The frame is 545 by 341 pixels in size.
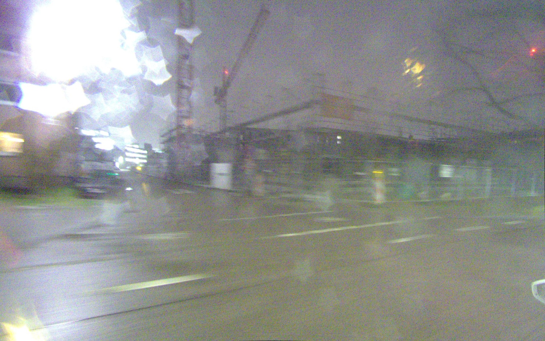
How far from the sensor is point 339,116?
72.7 feet

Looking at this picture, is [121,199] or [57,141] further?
[57,141]

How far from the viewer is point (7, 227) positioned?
7.11 meters

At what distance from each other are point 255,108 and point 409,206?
956 cm

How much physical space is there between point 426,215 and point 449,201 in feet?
19.9

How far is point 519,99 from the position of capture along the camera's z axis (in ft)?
52.2

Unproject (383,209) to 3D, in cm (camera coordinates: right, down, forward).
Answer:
(481, 155, 1235)

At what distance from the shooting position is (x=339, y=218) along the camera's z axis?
9.08 meters

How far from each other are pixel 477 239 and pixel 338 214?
4.00 metres

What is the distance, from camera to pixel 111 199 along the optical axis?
14.4m

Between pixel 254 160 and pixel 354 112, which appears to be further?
pixel 354 112

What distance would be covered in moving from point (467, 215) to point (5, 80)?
24.0 m

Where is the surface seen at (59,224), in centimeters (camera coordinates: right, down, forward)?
(-599, 138, 778)

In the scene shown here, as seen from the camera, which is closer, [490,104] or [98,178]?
[98,178]

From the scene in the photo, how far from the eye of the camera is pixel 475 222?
28.1 feet

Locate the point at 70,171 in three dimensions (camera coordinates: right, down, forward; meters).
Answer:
(-14.47, -0.05, 19.84)

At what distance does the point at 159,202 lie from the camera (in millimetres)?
12726

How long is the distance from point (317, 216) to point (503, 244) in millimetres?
4833

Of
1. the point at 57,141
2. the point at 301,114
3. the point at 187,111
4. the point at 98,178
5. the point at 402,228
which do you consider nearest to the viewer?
the point at 402,228

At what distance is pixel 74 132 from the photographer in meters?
16.5

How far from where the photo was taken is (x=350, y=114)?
2278cm

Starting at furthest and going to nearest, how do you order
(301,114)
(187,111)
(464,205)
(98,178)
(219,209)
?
(187,111)
(301,114)
(98,178)
(464,205)
(219,209)

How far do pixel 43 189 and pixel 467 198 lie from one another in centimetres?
2223
